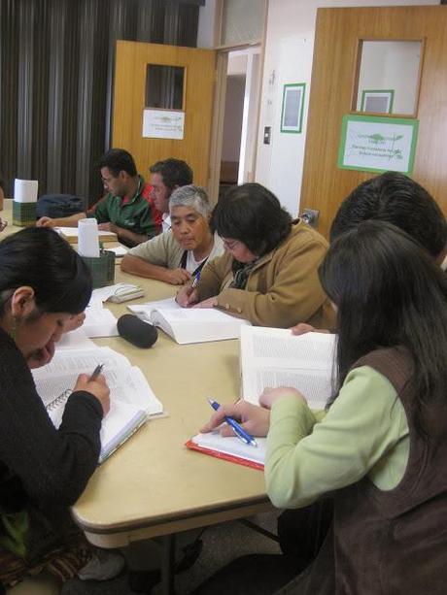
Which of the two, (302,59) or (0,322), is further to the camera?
(302,59)

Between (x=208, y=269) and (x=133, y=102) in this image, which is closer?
(x=208, y=269)

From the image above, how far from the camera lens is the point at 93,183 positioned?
584 centimetres

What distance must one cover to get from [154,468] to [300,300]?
3.37 ft

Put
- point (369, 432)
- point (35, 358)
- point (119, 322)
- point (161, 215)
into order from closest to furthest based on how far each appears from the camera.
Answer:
point (369, 432) → point (35, 358) → point (119, 322) → point (161, 215)

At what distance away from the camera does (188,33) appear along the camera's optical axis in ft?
18.8

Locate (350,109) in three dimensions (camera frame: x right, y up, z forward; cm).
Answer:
(63, 94, 307)

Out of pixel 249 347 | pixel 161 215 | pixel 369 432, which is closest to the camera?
pixel 369 432

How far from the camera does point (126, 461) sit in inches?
46.0

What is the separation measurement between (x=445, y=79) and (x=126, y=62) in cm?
329

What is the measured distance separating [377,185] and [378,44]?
203cm

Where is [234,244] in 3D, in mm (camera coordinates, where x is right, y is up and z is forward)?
(40, 190, 2180)

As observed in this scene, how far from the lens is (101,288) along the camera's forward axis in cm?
248

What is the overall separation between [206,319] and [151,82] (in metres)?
4.18

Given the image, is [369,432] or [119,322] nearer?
[369,432]

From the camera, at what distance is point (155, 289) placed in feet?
8.59

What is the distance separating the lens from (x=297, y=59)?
4.18 meters

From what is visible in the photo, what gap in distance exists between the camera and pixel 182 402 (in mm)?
1445

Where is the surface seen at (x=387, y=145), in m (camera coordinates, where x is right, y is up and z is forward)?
(0.80, 0.75, 3.01)

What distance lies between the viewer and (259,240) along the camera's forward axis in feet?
7.04

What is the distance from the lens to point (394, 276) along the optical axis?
0.95 metres

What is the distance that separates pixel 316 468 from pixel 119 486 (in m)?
0.37

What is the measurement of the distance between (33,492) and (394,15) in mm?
2719
